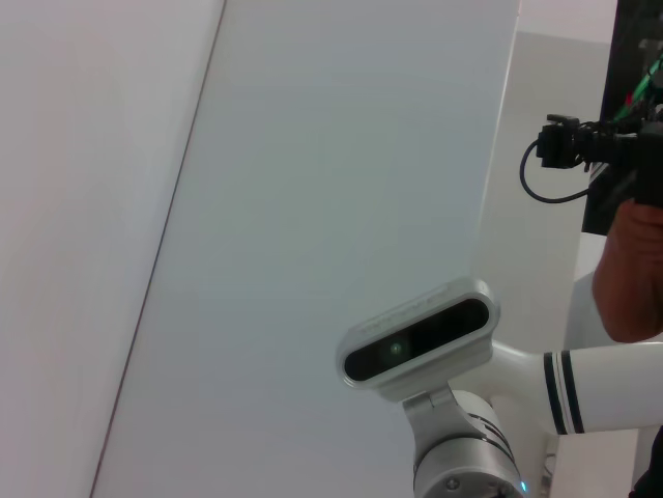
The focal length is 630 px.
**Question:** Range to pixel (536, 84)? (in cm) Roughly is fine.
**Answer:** I'd estimate 205 cm.

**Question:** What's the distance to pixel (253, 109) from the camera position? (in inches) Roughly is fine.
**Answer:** The camera is 33 in from pixel (253, 109).

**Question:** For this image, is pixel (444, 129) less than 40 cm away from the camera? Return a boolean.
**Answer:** False

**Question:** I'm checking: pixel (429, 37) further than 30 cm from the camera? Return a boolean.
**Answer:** True

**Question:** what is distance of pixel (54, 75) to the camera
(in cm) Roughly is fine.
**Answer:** Somewhere near 55 cm.

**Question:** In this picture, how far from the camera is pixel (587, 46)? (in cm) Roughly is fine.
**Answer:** Estimated at 207 cm.

